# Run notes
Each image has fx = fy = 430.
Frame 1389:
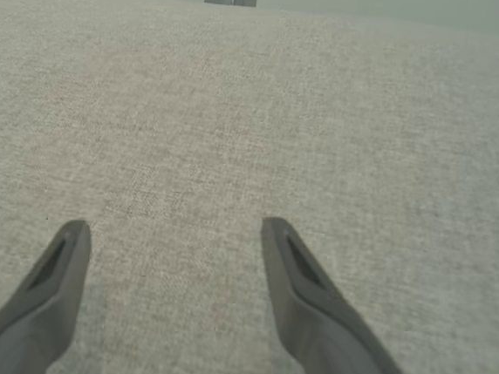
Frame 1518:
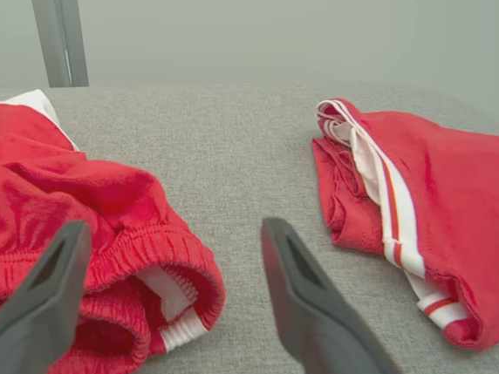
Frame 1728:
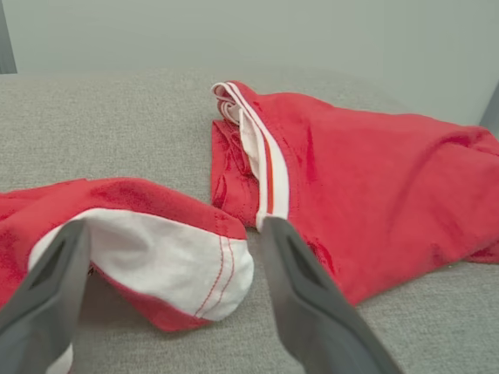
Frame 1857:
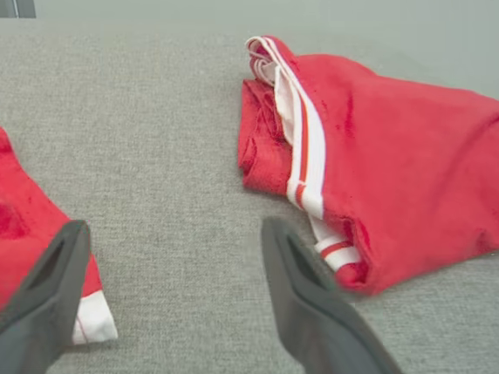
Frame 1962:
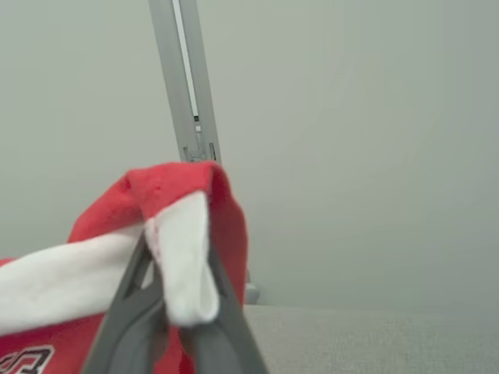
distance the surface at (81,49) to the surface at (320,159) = 16 inches.
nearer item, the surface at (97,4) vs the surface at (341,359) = The surface at (341,359).
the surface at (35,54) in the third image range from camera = 25 inches.
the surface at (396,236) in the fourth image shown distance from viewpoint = 8 inches.
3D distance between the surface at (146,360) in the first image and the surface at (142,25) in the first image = 7 inches.
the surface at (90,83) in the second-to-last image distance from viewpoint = 11 inches.
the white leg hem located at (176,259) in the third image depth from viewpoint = 7 inches.
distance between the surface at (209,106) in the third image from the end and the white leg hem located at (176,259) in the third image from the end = 9 inches.
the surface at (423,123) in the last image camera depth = 25 inches.
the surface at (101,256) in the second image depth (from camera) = 6 inches.
